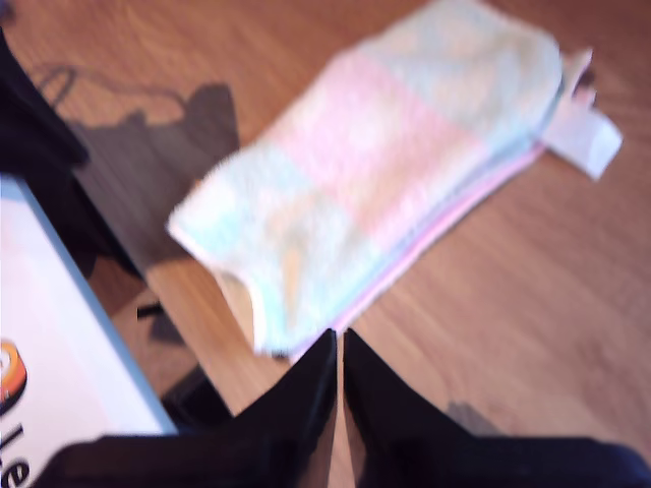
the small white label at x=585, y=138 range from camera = 10.2 inches.
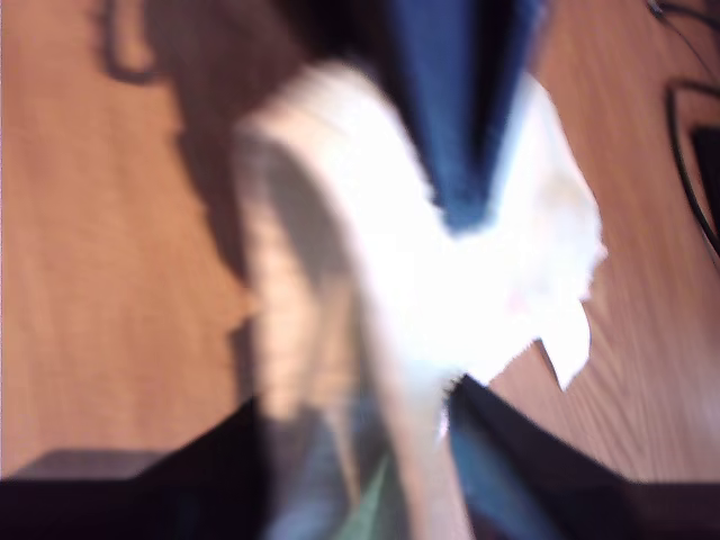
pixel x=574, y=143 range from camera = 11.8 inches.
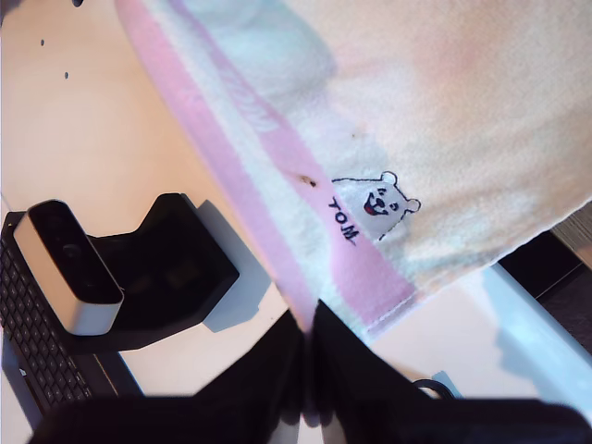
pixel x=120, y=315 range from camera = 9.9 inches.
